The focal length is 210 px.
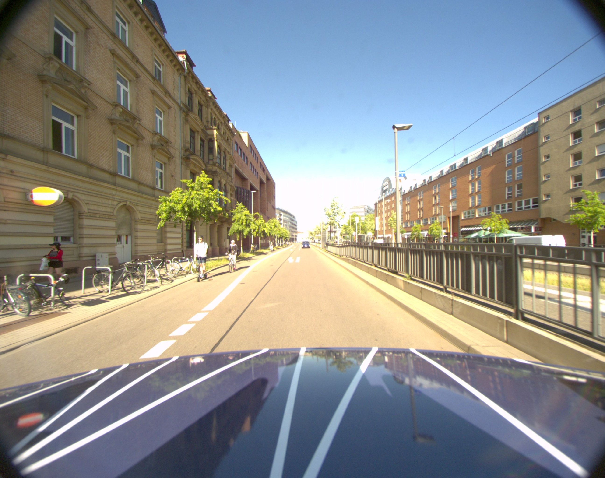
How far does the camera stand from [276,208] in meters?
72.4

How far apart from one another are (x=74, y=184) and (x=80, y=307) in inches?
276

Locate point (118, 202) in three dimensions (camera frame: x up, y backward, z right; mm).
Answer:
(2128, -11652, -10134)

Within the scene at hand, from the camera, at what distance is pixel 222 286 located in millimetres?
8516

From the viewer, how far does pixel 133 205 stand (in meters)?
12.6

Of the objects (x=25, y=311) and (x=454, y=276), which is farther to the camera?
(x=25, y=311)

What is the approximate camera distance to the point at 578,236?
89.2 feet

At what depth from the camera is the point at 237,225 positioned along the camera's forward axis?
882 inches

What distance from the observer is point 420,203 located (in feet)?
211

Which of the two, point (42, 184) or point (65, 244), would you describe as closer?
point (42, 184)

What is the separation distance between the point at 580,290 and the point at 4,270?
550 inches

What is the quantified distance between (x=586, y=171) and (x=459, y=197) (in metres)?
22.0

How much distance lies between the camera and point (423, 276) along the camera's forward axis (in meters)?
4.89

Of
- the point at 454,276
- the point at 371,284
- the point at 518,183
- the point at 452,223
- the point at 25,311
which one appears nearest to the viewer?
the point at 454,276

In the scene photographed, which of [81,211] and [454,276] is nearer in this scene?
[454,276]

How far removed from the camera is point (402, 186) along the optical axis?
75.1 m

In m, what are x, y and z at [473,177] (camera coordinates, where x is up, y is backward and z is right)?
(13.39, -44.92, 36.00)

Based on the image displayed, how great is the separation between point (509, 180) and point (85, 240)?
55.1m

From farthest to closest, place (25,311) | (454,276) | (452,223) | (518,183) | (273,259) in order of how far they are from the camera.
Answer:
1. (452,223)
2. (518,183)
3. (273,259)
4. (25,311)
5. (454,276)

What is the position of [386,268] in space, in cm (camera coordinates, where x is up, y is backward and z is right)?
(-89, -708, 277)

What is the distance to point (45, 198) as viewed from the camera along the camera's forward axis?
774 cm

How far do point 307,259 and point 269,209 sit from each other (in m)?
41.8

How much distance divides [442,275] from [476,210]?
165 ft
